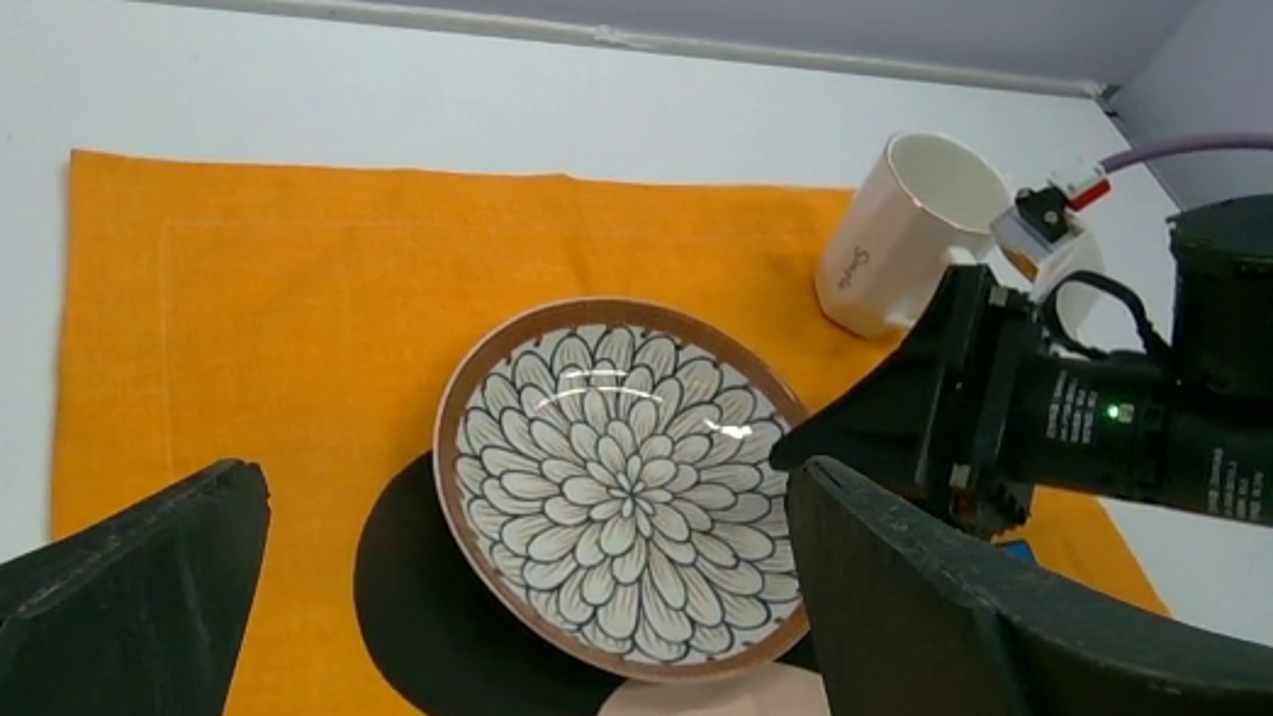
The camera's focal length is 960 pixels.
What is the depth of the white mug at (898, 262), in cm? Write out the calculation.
True size ≈ 12.4 cm
Opposite edges: (855, 331), (968, 152)
Apparent size = √((968 - 855)² + (331 - 152)²) = 212 px
Distance = focal length × true size / apparent size = 960 × 12.4 / 212 = 56.2 cm
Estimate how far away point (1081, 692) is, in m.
0.07
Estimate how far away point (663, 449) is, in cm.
49.7
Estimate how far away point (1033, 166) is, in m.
0.79
